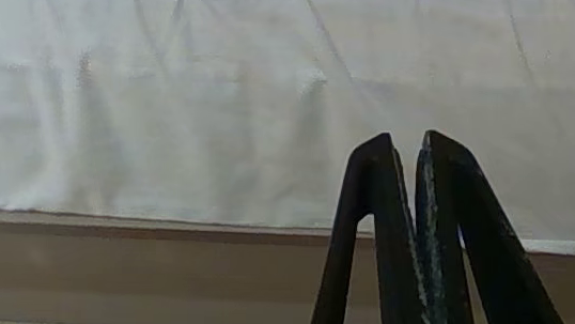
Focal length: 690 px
depth from camera for the point at 406,80
(in centimetres)
Answer: Approx. 51.7 cm.
Of the two, the point at 339,141 and the point at 121,283, which one is farther back?
Answer: The point at 121,283.
Tell me the distance between the point at 98,148 and the point at 131,317. (in centimetres)
Answer: Approx. 40.3 cm.
Find which of the point at 410,32 and the point at 131,317 lies farther from the camera.
Answer: The point at 131,317.
depth from camera for the point at 119,141
(in centimetres)
Answer: Approx. 60.5 cm.
